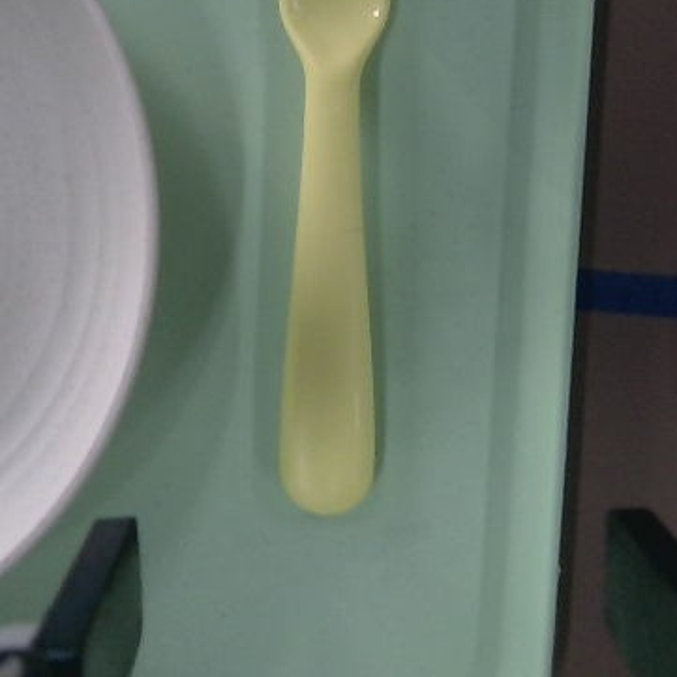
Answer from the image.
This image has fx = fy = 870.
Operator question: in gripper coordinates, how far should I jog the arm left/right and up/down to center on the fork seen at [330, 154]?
Left 6mm, up 70mm
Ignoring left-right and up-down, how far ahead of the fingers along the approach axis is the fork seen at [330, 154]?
53mm
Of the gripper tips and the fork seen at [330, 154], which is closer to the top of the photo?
The fork seen at [330, 154]
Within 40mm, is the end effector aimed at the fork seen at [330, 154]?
No
